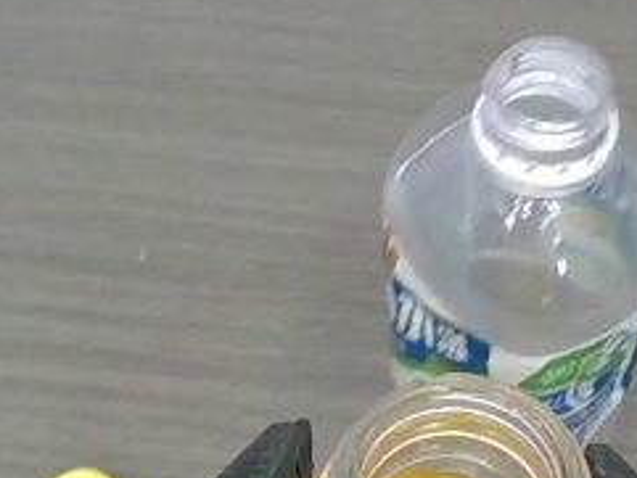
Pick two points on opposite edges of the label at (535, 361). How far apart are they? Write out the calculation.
Real size: about 6.5 cm
Edges: (392, 331), (630, 381)
Size in the image = sqrt((630 - 392)^2 + (381 - 331)^2) = 243 px
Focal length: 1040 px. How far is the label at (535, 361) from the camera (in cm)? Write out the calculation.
Depth = focal length * real size / size in the image = 1040 * 6.5 / 243 = 27.8 cm
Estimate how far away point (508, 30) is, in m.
0.484
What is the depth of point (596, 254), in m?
0.230
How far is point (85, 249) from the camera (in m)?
0.422
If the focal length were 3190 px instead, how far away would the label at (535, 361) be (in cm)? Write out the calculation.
Depth = focal length * real size / size in the image = 3190 * 6.5 / 243 = 85.3 cm
